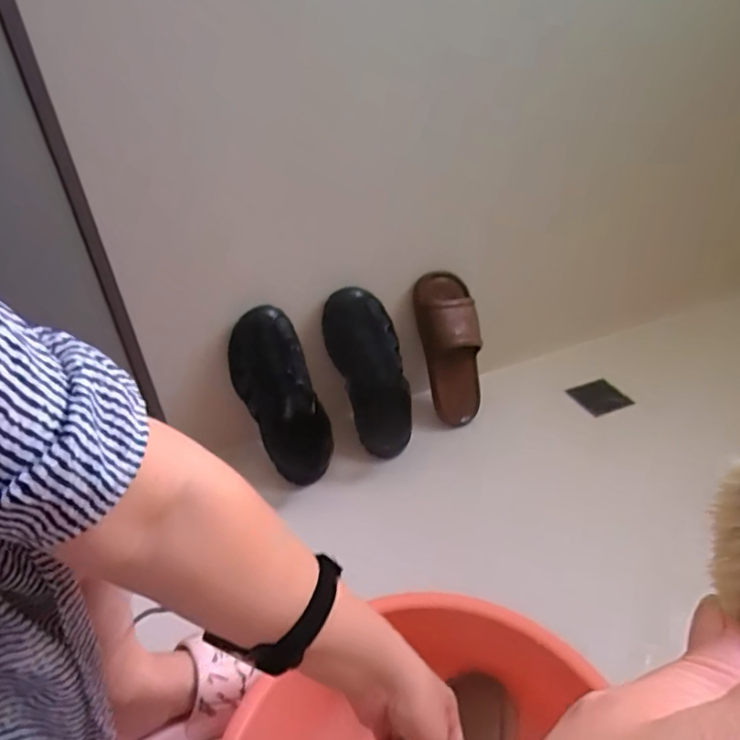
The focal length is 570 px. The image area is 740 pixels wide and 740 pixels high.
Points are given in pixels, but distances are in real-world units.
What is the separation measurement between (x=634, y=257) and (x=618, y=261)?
0.035m

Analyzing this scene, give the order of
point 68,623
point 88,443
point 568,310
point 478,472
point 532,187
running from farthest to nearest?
point 568,310 > point 478,472 > point 532,187 > point 68,623 > point 88,443

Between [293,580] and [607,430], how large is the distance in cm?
85.0

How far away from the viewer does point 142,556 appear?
320 millimetres

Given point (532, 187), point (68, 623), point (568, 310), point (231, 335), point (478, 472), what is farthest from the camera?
point (568, 310)

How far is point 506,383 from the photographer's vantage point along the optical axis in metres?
1.180

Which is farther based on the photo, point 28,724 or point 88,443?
point 28,724

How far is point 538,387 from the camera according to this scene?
1170 millimetres

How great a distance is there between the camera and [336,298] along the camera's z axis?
0.947 metres

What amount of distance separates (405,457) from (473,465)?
130mm

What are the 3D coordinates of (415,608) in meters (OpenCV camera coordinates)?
(0.048, 0.256, 0.609)

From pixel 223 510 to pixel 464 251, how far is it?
0.849 metres

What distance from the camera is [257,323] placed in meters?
0.919

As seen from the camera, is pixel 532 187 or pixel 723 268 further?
pixel 723 268

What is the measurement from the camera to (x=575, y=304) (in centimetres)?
119.7

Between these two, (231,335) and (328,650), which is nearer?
(328,650)

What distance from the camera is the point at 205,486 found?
33.3cm

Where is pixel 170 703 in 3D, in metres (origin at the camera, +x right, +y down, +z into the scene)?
(-0.217, 0.363, 0.620)

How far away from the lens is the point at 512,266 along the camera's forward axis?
108.7cm

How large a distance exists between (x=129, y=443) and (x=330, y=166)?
1.105 ft

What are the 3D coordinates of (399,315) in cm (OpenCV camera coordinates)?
(5.6, -10.3, 107.4)

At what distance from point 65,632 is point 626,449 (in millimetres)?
935

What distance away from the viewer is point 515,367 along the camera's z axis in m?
1.217
